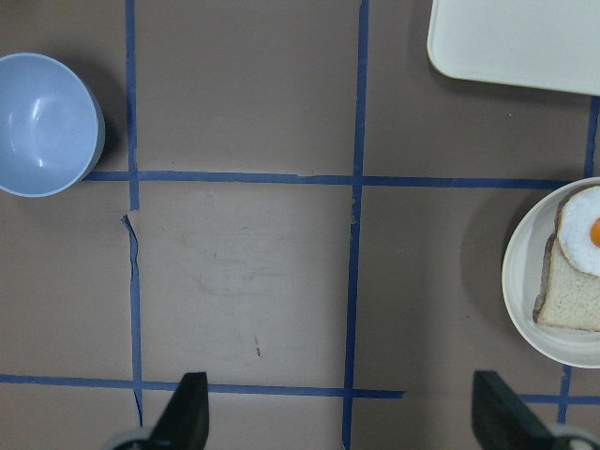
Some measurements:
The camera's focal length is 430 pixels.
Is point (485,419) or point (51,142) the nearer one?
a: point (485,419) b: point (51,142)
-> a
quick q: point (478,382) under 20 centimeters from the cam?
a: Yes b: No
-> a
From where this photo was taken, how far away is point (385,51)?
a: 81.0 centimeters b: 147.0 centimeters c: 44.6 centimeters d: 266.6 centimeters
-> c
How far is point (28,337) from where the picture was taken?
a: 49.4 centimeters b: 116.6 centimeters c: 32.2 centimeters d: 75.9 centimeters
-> a
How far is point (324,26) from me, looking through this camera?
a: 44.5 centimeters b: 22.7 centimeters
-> a
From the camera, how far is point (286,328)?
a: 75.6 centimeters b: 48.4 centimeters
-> b
